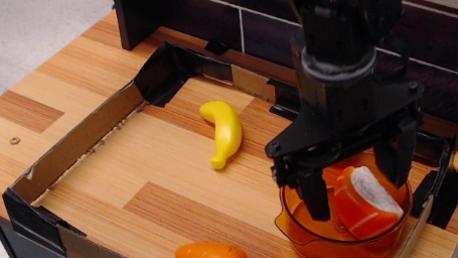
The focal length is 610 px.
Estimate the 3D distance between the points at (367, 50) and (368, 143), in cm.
7.1
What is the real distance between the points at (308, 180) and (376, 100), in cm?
6.3
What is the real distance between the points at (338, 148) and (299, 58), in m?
0.059
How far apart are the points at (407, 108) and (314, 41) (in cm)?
8.7
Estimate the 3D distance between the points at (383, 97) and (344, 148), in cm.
3.8
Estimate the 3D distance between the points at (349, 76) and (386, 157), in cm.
10.2
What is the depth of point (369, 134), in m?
0.371
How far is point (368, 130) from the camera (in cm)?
37.3
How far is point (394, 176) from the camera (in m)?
0.401
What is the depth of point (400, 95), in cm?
36.4
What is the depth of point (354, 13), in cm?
29.4
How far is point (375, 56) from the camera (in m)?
0.319
